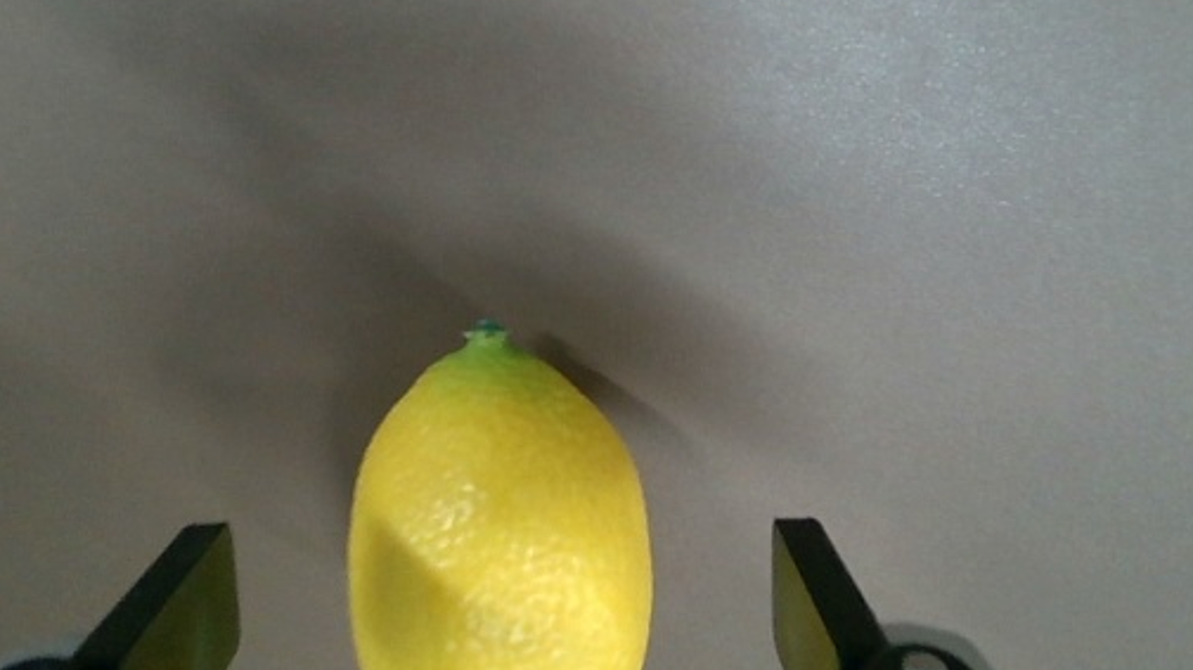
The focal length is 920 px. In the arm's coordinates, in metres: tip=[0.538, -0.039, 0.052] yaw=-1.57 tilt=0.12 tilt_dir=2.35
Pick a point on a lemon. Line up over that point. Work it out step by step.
Lemon: at (503, 552)
Going straight down, the gripper lands at: (506, 533)
Gap right in the image ~ 0.000 m
Gap up in the image ~ 0.000 m
Image right, in the arm's axes = (cos(yaw), sin(yaw)) = (cos(-1.57), sin(-1.57)) = (0.001, -1.000)
Image up, in the arm's axes = (-sin(yaw), cos(yaw)) = (1.000, 0.001)
Move = gap right * image right + gap up * image up = 0.000 * (0.001, -1.000) + 0.000 * (1.000, 0.001) = (0.000, 0.000) m
Goal = tip + move = (0.538, -0.039) + (0.000, 0.000) = (0.538, -0.039) m
Distance to move = sqrt(0.000**2 + 0.000**2) = 0.000 m
Lined up before moving (within 0.02 m)? 0.000 < 0.02, so yes
